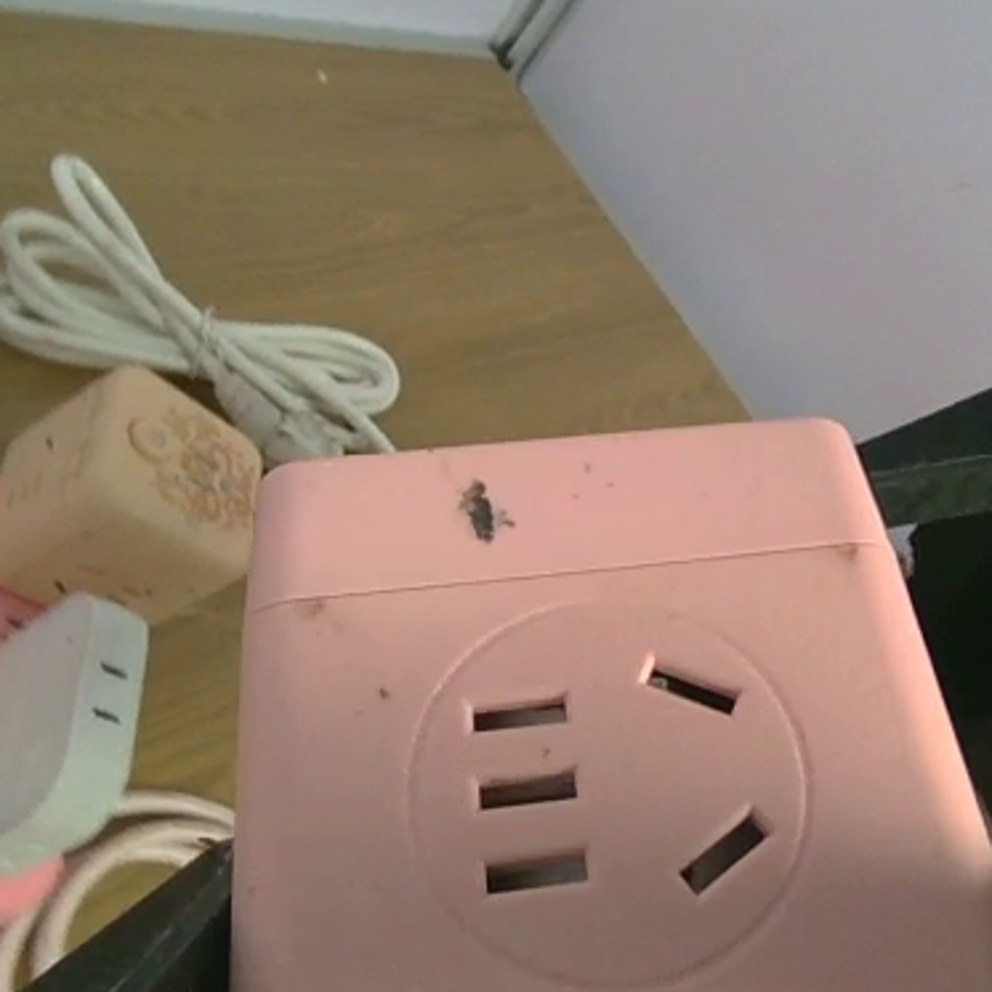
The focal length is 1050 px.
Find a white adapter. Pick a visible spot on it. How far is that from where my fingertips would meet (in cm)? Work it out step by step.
Where the fingertips would meet: at (639, 903), depth ~ 9.5 cm
White adapter: at (46, 751), depth ~ 24.9 cm
Forward = object depth - fingertip depth = 24.9 - 9.5 = 15.4 cm
Right of the fingertips ~ -14.2 cm
Down from the fingertips ~ 1.9 cm
Distance = sqrt(forward**2 + right**2 + down**2) = sqrt(15.4**2 + (-14.2)**2 + 1.9**2) = 21.0 cm
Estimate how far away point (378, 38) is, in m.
0.687
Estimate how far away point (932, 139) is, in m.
0.663
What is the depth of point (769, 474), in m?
0.101
